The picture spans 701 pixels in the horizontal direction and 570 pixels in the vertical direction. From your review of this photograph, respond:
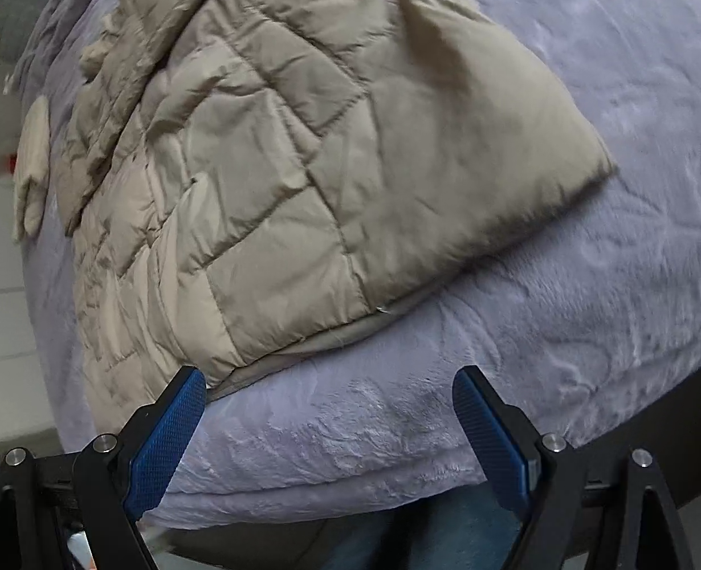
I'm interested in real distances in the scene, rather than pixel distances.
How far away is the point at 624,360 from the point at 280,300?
176 millimetres

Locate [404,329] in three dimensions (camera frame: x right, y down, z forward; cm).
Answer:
(2.6, 2.1, 16.3)

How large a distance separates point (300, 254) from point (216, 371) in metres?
0.113

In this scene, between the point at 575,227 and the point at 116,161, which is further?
the point at 116,161

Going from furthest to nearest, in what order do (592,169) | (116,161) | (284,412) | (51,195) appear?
1. (51,195)
2. (116,161)
3. (284,412)
4. (592,169)

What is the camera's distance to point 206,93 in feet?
0.738

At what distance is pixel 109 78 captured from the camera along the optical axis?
30.7cm

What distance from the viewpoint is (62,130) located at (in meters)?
0.619

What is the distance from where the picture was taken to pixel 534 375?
135 millimetres

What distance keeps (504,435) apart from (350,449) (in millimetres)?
129

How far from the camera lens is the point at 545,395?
13.5 centimetres

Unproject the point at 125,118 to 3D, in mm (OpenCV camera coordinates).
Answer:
(-264, -198, 317)

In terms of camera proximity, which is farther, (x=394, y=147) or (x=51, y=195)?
(x=51, y=195)

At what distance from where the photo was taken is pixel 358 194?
0.159m

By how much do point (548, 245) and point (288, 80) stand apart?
0.556 ft

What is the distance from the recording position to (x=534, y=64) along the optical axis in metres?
0.108

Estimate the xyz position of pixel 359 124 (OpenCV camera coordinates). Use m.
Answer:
(0.005, -0.079, 0.159)

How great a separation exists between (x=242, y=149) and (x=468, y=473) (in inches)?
9.72

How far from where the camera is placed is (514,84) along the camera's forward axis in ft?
0.351

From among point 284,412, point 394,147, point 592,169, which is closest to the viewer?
point 592,169

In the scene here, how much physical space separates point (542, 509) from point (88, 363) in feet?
1.775

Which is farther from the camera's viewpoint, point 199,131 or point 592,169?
point 199,131

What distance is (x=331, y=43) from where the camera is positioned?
167 millimetres
